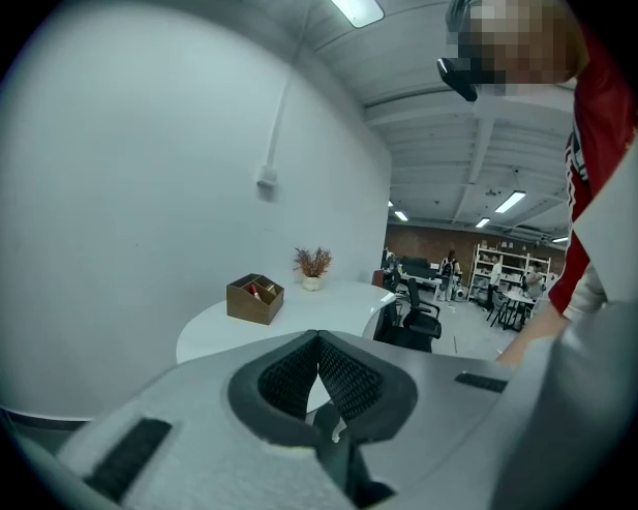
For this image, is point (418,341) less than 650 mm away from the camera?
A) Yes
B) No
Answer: B
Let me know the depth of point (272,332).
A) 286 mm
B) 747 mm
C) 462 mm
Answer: C
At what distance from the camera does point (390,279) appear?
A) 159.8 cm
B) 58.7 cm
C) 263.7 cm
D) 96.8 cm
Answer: A
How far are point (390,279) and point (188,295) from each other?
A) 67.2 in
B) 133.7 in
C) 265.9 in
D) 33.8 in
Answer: A
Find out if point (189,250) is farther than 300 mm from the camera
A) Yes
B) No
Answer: A
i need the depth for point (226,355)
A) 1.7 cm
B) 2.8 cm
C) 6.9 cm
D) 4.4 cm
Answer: C
